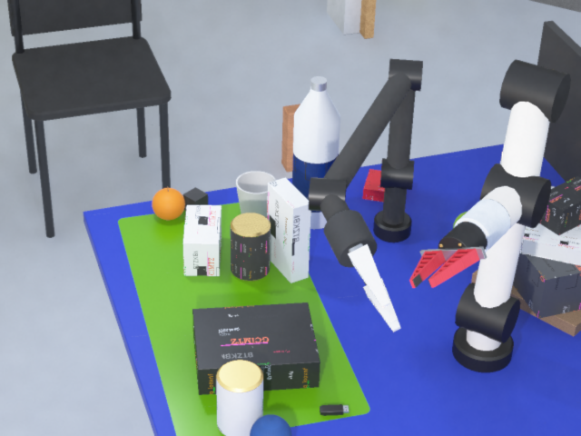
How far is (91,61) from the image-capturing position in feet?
13.32

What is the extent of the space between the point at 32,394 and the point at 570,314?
1717mm

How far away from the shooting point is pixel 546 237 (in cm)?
228.4

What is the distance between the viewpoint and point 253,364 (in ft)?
6.70

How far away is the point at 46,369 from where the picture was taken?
140.45 inches

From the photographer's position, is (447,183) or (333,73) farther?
(333,73)

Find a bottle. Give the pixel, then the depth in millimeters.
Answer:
(315, 141), 2415 millimeters

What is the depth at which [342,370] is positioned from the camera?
220.0 centimetres

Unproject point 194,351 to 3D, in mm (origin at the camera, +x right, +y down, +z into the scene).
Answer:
(-167, 231, 2229)

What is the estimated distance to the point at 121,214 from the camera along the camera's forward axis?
2.56 m

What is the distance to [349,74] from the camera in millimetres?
4977

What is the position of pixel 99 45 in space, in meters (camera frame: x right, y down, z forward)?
(-0.618, -0.556, 4.146)

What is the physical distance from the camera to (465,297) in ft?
7.11

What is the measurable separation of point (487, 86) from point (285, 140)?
99.2cm

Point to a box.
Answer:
[564,207]

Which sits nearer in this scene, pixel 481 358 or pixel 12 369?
pixel 481 358

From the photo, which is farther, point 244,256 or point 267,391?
point 244,256

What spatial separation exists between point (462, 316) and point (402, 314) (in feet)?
0.59

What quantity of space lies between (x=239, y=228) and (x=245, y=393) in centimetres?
42.7
